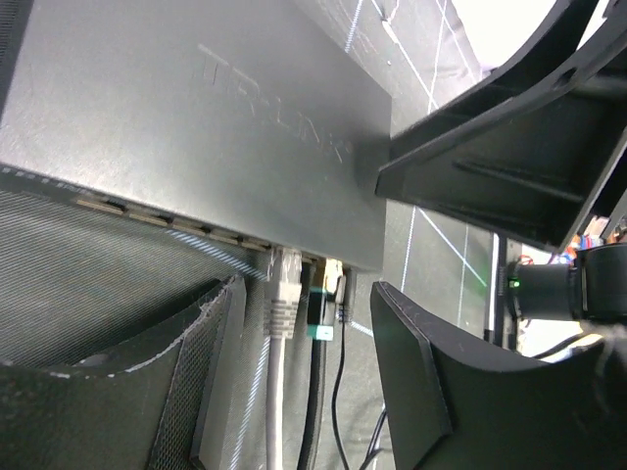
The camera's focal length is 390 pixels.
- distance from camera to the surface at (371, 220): 19 cm
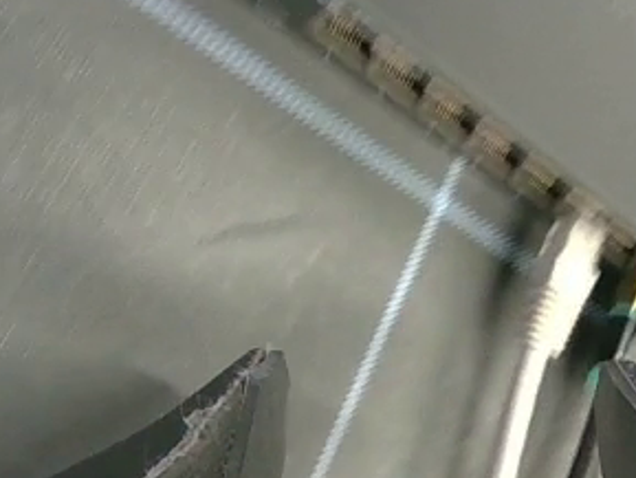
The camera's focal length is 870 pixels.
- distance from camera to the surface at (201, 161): 18 cm
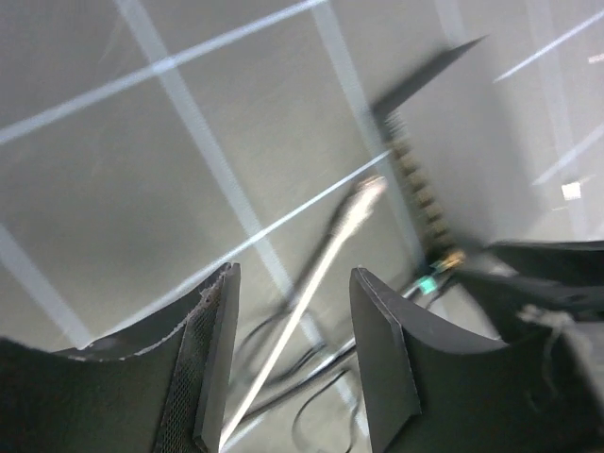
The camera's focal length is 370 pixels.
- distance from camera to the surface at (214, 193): 21 cm
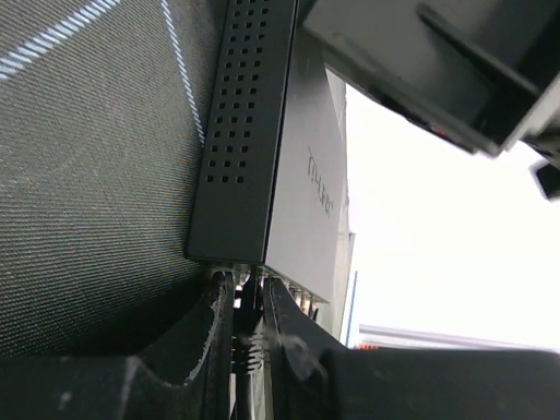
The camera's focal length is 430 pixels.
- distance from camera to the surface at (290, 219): 15 cm
